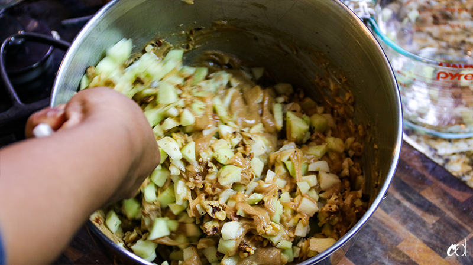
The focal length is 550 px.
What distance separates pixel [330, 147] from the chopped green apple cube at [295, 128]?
Approx. 0.023 meters.
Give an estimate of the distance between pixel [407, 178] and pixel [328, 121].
Approx. 0.061 meters.
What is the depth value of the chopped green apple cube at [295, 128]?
Approx. 0.314 meters.
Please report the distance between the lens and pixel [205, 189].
Approx. 0.279 meters.
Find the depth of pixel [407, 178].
Approx. 0.332 meters.
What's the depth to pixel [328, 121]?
Approx. 0.324 meters.
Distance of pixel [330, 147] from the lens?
Approx. 0.311 meters.
